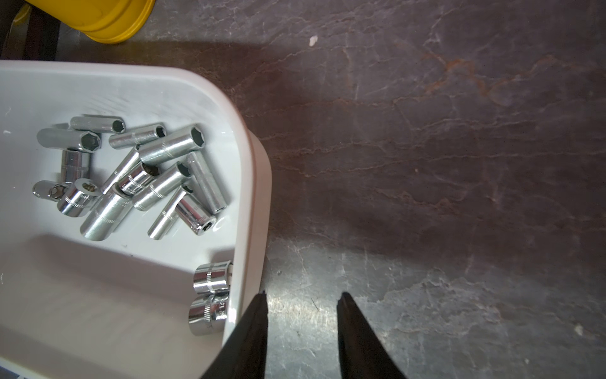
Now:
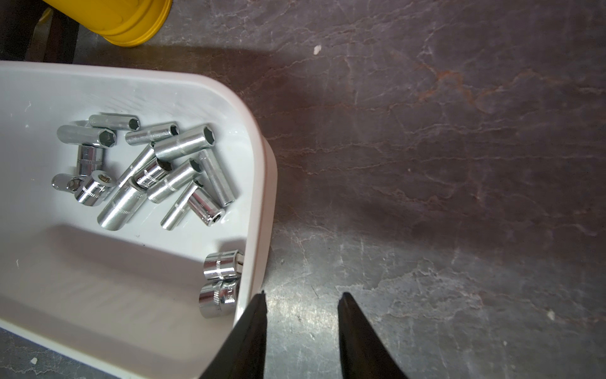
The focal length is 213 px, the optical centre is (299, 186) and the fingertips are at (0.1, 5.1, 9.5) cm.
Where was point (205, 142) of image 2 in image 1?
[193, 144]
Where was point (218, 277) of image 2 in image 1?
[209, 290]
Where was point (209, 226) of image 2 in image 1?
[199, 235]
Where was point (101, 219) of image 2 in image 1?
[85, 229]
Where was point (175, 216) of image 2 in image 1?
[163, 224]
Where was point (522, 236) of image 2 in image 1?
[544, 241]
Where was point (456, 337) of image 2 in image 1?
[472, 355]
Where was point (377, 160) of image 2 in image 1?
[380, 160]
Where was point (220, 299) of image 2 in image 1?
[211, 315]
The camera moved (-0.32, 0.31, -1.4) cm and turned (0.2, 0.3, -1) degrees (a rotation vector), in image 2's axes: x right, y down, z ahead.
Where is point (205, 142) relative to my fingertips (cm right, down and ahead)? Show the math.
In image 1: (193, 144)
Lens distortion: small
Without the rotation = (193, 144) rotated by (-0.2, -0.3, 1) degrees = (192, 143)
Disparity in x = 192 - 205 = -13 px
Pixels from centre = 192 - 299 = -107 px
Depth = (focal length * move right - pixels from centre * move ahead) / disparity = (213 * (-0.32) - (-107) * (-1.4)) / (-13) = (-68.16 - 149.8) / (-13) = -217.96 / (-13) = 16.8 cm
Right of the camera ≈ -7.4 cm
Down from the camera ≈ -3.3 cm
From the fingertips = (right, down, depth) - fingertips = (-7.4, -3.3, 16.8) - (0.1, 5.1, 9.5) = (-7.5, -8.4, 7.3) cm
Between the fingers? no
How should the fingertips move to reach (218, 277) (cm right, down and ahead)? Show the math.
In image 1: (209, 290)
Lens distortion: small
Without the rotation = (209, 290) rotated by (-0.2, -0.3, 1) degrees = (206, 290)
Disparity in y = 290 - 277 = 13 px
Pixels from centre = 290 - 186 = 104 px
Depth = (focal length * move down - pixels from centre * move ahead) / disparity = (213 * 0.31 - 104 * (-1.4)) / 13 = (66.03 - (-145.6)) / 13 = 211.63 / 13 = 16.3 cm
Right of the camera ≈ -6.2 cm
Down from the camera ≈ 6.4 cm
From the fingertips = (right, down, depth) - fingertips = (-6.2, 6.4, 16.3) - (0.1, 5.1, 9.5) = (-6.3, 1.3, 6.8) cm
Between the fingers? no
